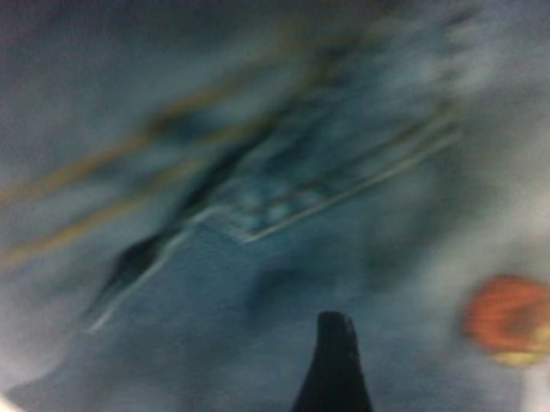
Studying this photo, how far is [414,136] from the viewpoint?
0.194 metres

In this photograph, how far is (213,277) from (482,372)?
0.365 ft

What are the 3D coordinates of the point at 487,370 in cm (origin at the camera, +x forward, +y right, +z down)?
(20.6, 8.5, 6.3)

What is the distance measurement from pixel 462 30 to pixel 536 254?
9.0cm

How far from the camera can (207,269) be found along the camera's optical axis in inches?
7.82

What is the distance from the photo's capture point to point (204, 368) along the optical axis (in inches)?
7.89

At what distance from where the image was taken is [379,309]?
0.666 feet

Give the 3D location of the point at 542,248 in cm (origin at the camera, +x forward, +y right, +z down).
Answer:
(20.4, 10.5, 1.5)

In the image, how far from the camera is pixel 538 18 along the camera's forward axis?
0.188 m

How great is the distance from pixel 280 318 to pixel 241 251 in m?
0.031

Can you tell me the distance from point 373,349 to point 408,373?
0.055ft

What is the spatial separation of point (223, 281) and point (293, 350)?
1.50 inches

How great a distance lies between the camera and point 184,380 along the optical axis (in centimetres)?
20.0

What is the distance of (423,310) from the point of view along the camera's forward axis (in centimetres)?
20.4

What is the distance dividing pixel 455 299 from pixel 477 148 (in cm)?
5.8

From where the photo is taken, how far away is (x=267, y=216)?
0.198 meters

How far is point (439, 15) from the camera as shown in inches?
7.25

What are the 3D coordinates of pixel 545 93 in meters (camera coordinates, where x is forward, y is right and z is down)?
(0.193, 0.101, -0.043)
